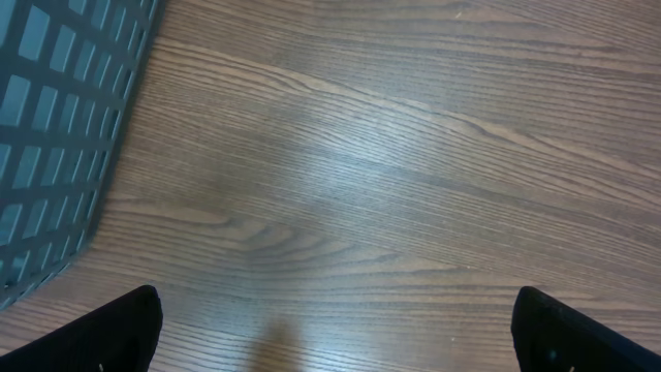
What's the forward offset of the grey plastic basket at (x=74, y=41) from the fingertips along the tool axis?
~14.7cm.
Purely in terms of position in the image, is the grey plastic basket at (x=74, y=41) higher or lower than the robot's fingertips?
Higher.
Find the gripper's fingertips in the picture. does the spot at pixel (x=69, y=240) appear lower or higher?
Higher.
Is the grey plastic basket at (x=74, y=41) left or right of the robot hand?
Left.
